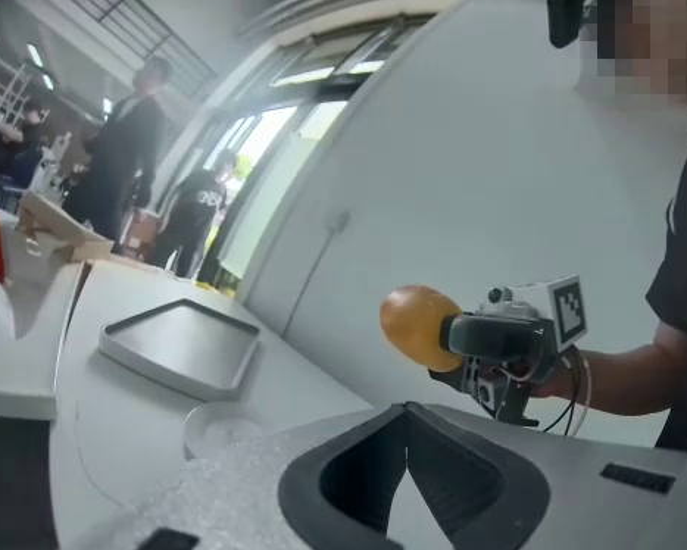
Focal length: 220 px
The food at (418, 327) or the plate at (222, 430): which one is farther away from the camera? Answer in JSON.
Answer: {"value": "plate"}
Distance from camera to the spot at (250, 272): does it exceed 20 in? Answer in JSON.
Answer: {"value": true}
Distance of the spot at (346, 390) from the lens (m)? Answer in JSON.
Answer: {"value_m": 0.589}
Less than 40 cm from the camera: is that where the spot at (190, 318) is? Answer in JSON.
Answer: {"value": false}
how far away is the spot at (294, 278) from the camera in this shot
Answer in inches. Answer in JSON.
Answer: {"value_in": 38.4}
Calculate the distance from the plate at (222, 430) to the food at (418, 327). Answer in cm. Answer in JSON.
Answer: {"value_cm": 32.2}
